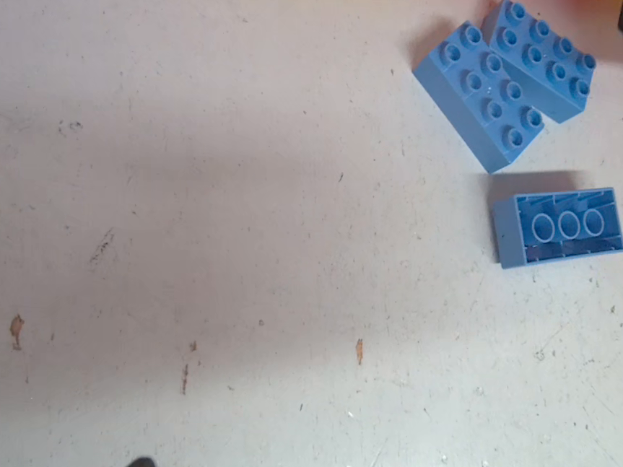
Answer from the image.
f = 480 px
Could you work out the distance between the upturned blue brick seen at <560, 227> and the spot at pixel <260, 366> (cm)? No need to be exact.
15 cm.
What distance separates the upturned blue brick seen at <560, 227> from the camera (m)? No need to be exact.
0.22 m.
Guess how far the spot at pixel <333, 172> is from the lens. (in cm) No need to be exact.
22 cm.
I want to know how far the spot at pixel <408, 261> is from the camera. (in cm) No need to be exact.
22 cm.
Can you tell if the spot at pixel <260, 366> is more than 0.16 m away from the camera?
Yes.
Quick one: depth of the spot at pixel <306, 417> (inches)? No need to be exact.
8 in.
